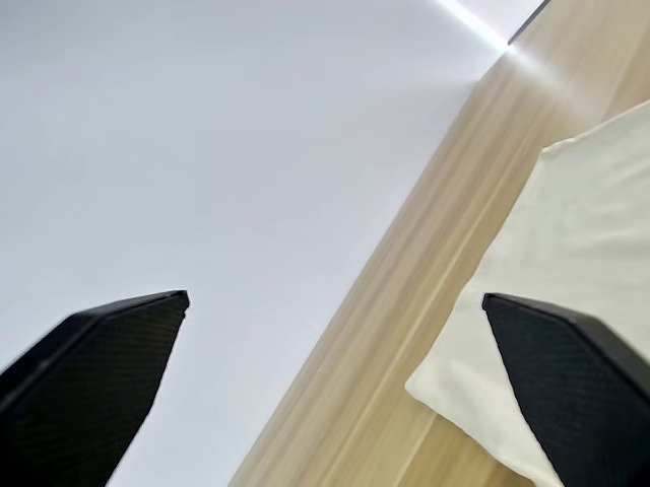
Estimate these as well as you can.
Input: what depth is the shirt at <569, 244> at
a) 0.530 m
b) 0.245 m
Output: b) 0.245 m
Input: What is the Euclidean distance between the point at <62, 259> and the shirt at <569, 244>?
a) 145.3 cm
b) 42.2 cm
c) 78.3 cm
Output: c) 78.3 cm
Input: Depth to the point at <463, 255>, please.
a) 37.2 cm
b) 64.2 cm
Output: a) 37.2 cm
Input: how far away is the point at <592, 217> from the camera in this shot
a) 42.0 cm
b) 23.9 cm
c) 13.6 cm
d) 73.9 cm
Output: b) 23.9 cm
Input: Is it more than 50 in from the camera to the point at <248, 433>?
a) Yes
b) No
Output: b) No
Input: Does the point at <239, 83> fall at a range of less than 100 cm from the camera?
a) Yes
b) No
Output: a) Yes
